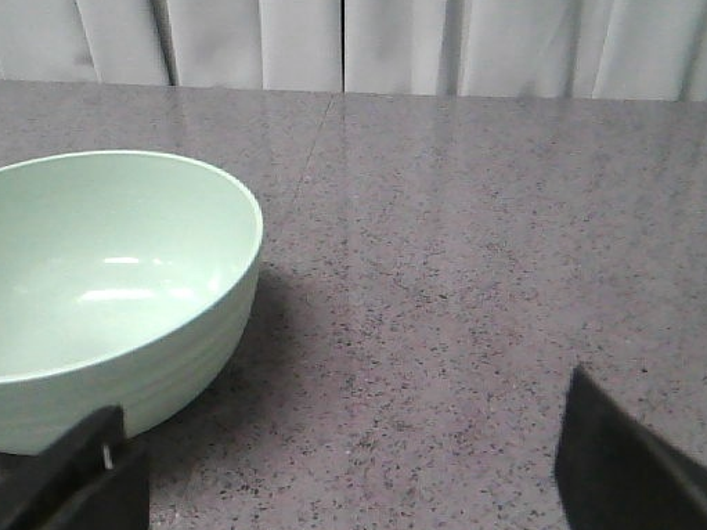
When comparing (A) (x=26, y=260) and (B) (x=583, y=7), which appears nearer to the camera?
(A) (x=26, y=260)

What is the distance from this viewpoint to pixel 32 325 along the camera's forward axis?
1.310 ft

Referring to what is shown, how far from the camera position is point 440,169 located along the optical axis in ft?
1.976

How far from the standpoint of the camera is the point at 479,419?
36.5cm

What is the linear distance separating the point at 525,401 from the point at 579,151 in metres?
0.328

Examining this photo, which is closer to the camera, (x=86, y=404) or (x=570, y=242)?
(x=86, y=404)

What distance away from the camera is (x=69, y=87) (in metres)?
0.765

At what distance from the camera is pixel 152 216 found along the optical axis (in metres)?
0.420

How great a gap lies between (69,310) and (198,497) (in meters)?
0.156

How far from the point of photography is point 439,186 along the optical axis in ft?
1.891

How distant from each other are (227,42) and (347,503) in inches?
22.42

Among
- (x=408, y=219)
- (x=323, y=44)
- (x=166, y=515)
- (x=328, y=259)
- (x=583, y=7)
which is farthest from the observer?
(x=323, y=44)

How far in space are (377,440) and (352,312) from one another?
10.6 centimetres

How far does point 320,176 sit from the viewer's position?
1.949 ft

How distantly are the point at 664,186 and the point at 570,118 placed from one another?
14.6 centimetres

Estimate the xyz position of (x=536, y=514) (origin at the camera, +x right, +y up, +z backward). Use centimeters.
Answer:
(8.4, -11.5, -31.8)

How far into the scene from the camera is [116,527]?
0.103 m

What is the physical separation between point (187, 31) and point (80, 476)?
2.371 ft

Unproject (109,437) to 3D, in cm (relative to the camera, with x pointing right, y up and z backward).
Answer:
(-3.6, -2.6, -10.1)

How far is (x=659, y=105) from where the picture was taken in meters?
0.710

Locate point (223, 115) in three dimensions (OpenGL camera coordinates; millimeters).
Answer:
(-135, 154, -701)

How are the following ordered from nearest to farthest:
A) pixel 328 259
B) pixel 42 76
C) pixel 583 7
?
pixel 328 259 < pixel 583 7 < pixel 42 76

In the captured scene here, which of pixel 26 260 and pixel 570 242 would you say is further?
pixel 570 242
